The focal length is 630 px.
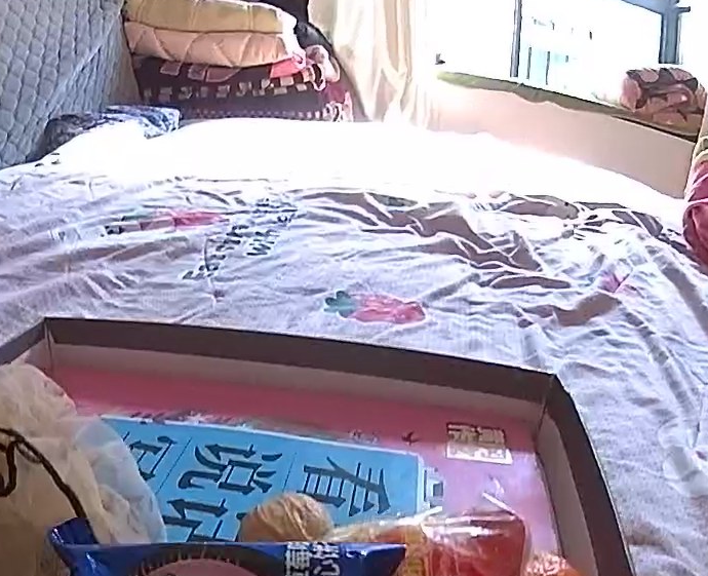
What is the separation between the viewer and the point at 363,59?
8.273ft

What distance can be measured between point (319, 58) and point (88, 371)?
198.1 centimetres

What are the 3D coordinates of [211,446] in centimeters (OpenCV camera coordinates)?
(-6.6, 7.3, 28.0)

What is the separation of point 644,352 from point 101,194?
604 millimetres

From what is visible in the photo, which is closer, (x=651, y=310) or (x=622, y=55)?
(x=651, y=310)

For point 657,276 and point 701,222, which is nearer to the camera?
point 657,276

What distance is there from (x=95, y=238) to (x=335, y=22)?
7.203 feet

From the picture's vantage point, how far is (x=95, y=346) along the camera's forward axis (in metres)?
0.350

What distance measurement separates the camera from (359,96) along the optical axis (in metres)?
2.534

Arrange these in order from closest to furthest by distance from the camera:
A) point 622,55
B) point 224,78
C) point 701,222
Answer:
point 701,222 < point 224,78 < point 622,55

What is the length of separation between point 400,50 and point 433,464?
251.5 centimetres

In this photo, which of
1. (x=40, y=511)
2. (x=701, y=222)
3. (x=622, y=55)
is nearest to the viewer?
(x=40, y=511)

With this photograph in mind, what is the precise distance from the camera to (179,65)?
5.986 feet

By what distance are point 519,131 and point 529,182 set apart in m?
1.865

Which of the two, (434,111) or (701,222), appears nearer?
(701,222)

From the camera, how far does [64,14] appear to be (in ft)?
4.505

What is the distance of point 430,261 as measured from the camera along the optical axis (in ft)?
1.953

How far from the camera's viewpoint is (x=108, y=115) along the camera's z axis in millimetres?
1365

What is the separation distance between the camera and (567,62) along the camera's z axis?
331.4cm

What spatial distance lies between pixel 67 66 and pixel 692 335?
1.412 m

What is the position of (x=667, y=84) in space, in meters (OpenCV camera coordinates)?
(1.473, -1.041, 2.600)

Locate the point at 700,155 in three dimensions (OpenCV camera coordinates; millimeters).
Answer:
(606, -273, 976)

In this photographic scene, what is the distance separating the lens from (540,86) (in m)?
2.763
